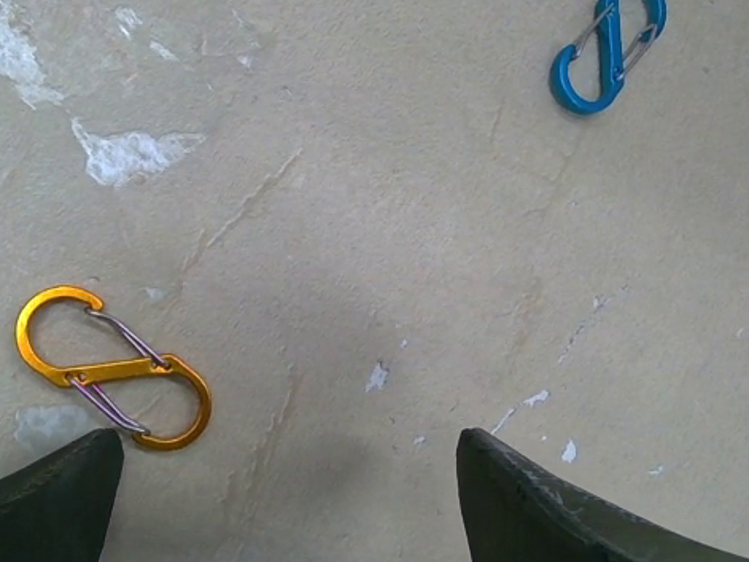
### If a person looks straight into the lens, is the blue S-clip @ 616,64 on their right side relative to the orange S-clip @ 85,378?
no

### Which piece, right or left, would the orange S-clip @ 85,378 land in if the picture were sliced top to bottom at a point between the blue S-clip @ 616,64 and the orange S-clip @ 85,378?
left

